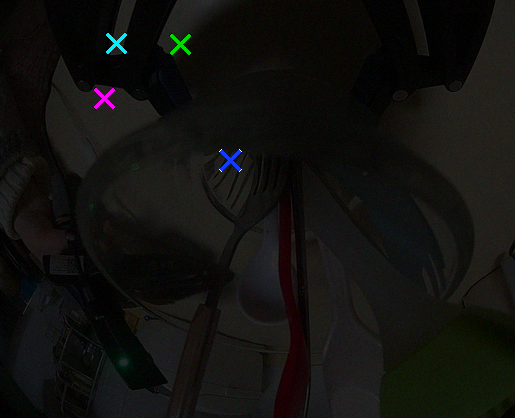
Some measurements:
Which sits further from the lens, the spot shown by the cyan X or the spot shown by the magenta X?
the spot shown by the magenta X
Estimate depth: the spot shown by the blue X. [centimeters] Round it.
approx. 14 cm
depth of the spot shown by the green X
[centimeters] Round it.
approx. 9 cm
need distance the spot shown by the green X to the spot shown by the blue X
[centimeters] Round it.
approx. 8 cm
